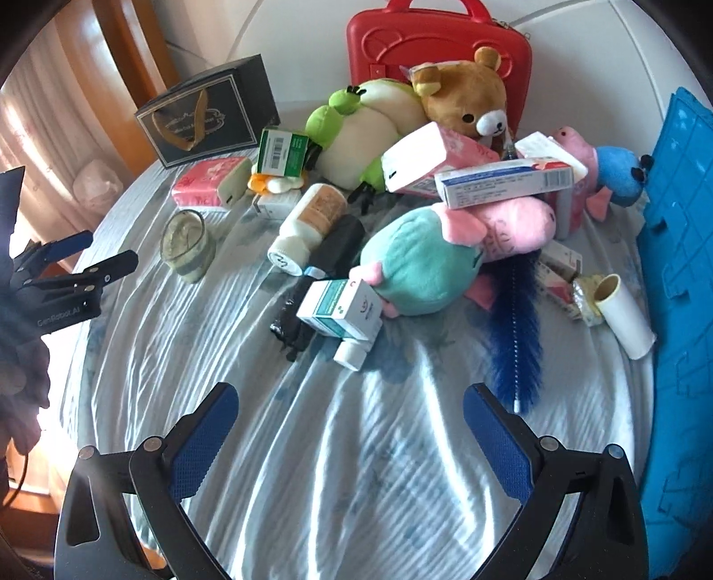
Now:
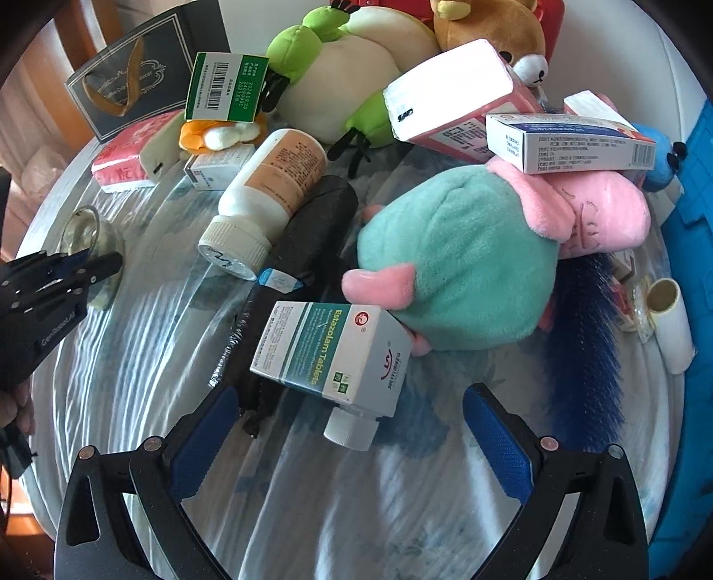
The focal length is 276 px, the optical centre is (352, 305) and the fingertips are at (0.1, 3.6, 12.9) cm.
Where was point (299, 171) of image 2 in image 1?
[328, 212]
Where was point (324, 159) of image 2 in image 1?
[344, 203]
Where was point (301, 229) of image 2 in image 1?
[328, 245]
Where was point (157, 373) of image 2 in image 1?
[232, 328]
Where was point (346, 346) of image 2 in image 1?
[344, 296]
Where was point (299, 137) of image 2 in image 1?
[329, 190]
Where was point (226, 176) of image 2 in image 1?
[282, 211]
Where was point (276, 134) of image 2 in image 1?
[314, 187]
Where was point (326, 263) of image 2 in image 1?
[343, 265]
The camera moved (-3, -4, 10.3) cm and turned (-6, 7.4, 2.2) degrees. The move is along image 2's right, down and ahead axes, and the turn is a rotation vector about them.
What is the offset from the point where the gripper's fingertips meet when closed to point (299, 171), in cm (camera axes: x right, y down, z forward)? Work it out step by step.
In image 1: (328, 212)
Lens distortion: too large to triangulate
Depth ≈ 15.3 cm
Right of the camera ≈ -3.2 cm
Down from the camera ≈ -8.2 cm
Offset = (right, down, depth) - fingertips = (-3.2, -8.2, 15.3) - (0.1, 3.6, 12.9) = (-3.3, -11.8, 2.4) cm
Between the fingers? no
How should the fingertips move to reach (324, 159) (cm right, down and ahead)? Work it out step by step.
In image 1: (344, 203)
Lens distortion: too large to triangulate
Depth ≈ 16.9 cm
Right of the camera ≈ -1.9 cm
Down from the camera ≈ -10.0 cm
Offset = (right, down, depth) - fingertips = (-1.9, -10.0, 16.9) - (0.1, 3.6, 12.9) = (-2.0, -13.6, 4.0) cm
Between the fingers? no
